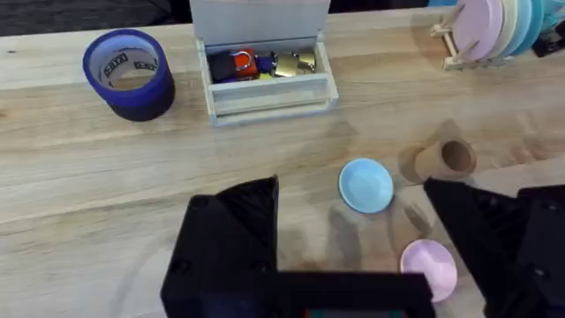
How wide is the light blue plate located at <365, 180>, so I know how far to open the claw?
A) 138 mm B) 80 mm

B) 80 mm

If I drew a straight line from the pink plate located at <426, 259> to the light blue plate located at <365, 180>, how long would it be?
A) 86 mm B) 56 mm C) 132 mm D) 36 mm

C) 132 mm

